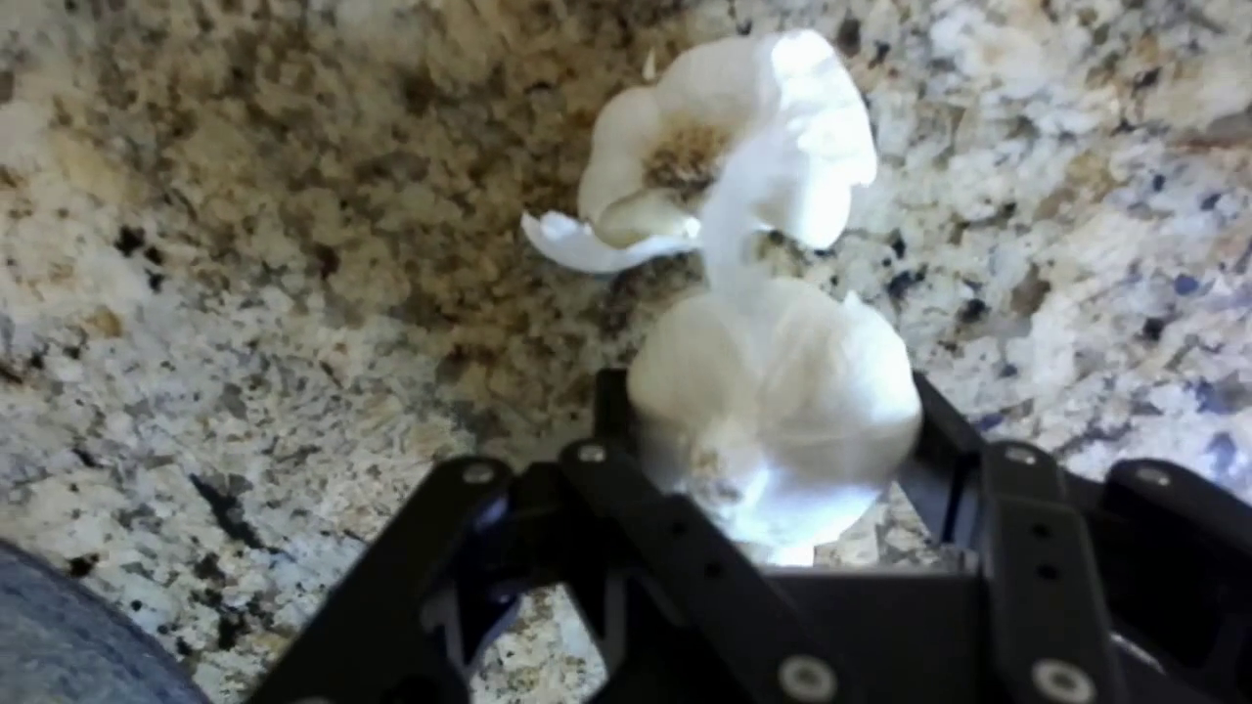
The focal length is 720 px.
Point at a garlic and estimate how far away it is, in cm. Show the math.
Location: (771, 389)
Opposite edges: (700, 213), (827, 541)
Span in the image = √((827 − 700)² + (541 − 213)²) = 352 px
Real span ≈ 6.9 cm
Distance from the camera = focal length × real span / span in the image = 720 × 6.9 / 352 = 14.1 cm
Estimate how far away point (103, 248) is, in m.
0.17
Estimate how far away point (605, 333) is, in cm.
18.1
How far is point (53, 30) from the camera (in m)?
0.16
